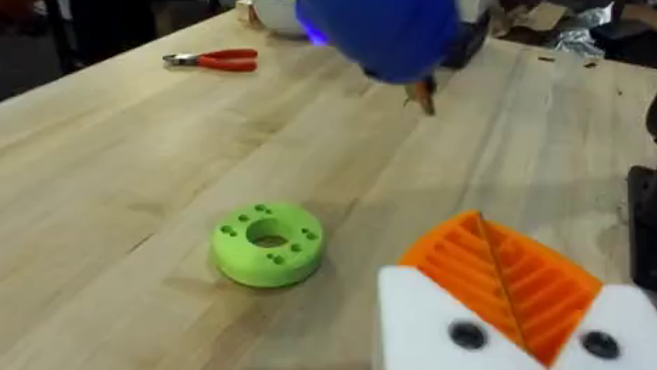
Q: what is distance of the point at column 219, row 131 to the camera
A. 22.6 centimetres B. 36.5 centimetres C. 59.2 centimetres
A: C
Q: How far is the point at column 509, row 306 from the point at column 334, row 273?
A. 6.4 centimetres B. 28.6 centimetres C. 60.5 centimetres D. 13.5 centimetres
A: B
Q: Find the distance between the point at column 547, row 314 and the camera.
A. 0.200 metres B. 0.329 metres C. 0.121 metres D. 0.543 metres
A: C
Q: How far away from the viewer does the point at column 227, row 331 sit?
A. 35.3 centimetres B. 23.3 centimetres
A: A
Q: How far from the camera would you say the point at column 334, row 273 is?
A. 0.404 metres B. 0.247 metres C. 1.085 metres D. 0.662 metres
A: A
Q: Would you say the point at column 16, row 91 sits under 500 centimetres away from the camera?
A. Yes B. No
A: A
